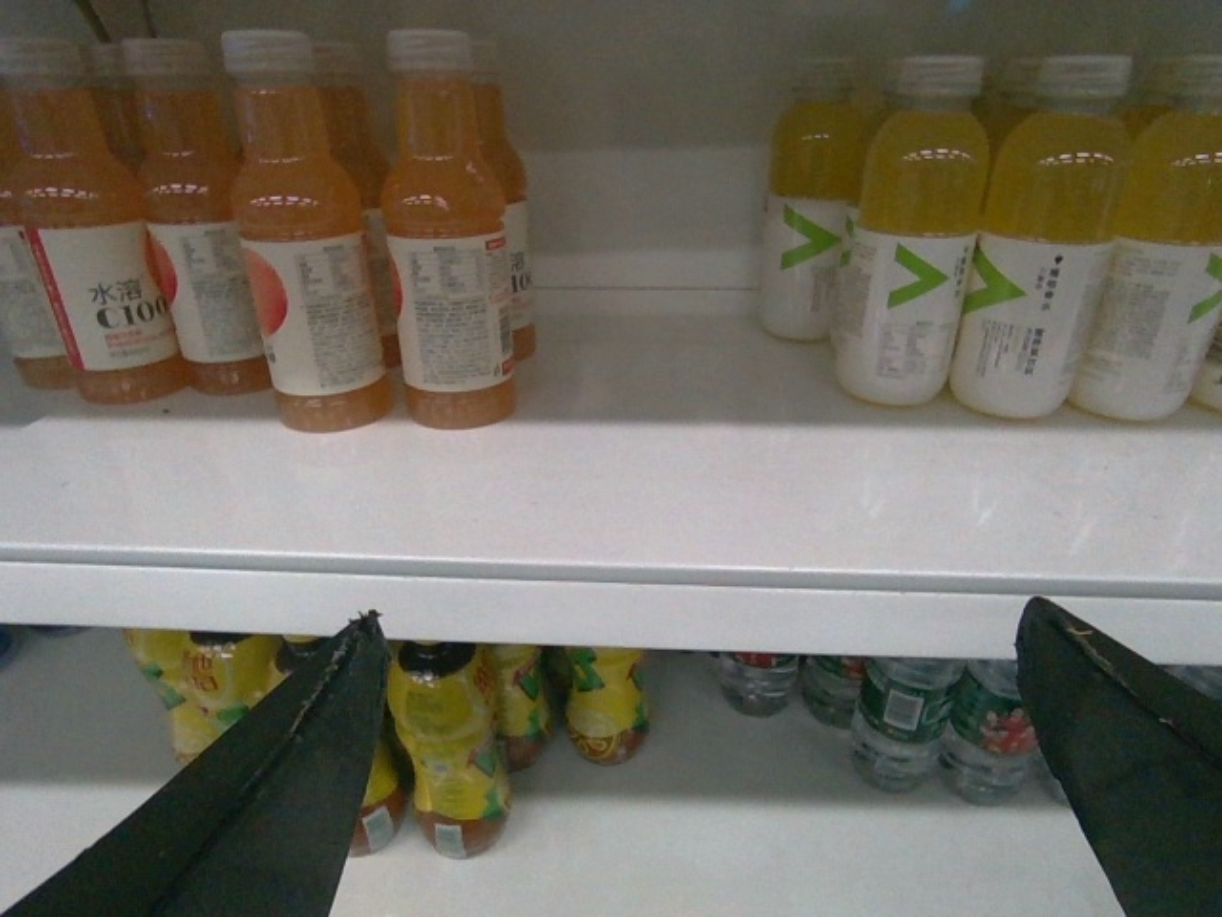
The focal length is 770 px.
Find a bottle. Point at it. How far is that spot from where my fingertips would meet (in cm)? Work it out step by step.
Where the fingertips would meet: pixel (692, 653), depth ≈ 10.0 cm
Bottle: pixel (294, 199), depth ≈ 37.9 cm
Ahead = object depth - fingertip depth = 37.9 - 10.0 = 27.9 cm
Right of the fingertips ≈ -17.2 cm
Down from the fingertips ≈ -16.2 cm
Distance = √(ahead² + right² + down²) = √(27.9² + (-17.2)² + (-16.2)²) = 36.6 cm
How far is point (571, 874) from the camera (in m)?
0.53
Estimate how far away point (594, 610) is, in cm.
32.2
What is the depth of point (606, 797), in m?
0.58
